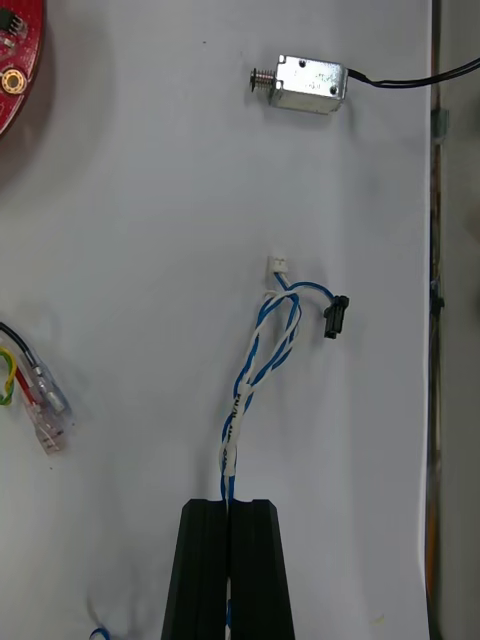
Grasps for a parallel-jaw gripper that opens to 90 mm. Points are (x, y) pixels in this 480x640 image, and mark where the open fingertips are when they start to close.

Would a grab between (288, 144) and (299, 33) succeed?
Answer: Yes

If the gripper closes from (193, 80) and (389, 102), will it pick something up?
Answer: No

